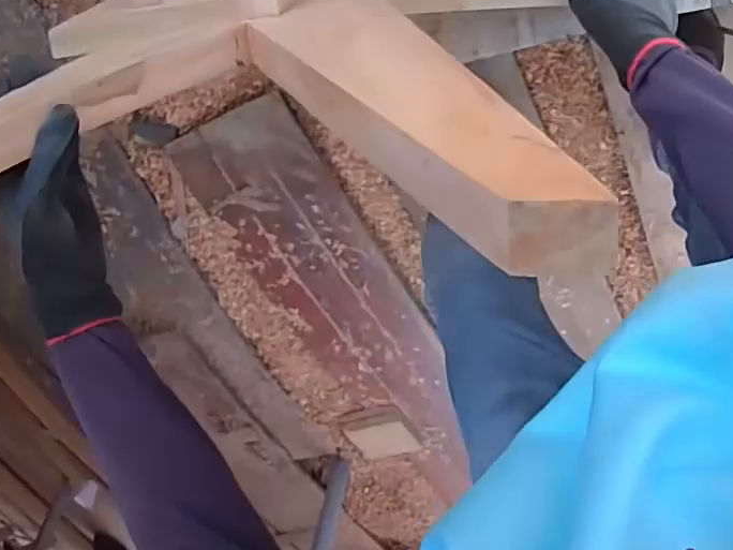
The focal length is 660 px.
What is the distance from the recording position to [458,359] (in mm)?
650

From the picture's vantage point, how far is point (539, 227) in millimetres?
214

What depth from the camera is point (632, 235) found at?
1192 mm

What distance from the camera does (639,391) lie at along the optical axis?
21.9 cm

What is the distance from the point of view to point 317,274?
1.366m

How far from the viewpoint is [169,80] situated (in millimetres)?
442

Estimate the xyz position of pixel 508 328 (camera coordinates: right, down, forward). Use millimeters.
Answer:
(135, 52, 624)

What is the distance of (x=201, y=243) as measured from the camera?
1365 mm

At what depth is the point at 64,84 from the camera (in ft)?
1.293

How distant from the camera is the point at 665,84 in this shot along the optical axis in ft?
1.254
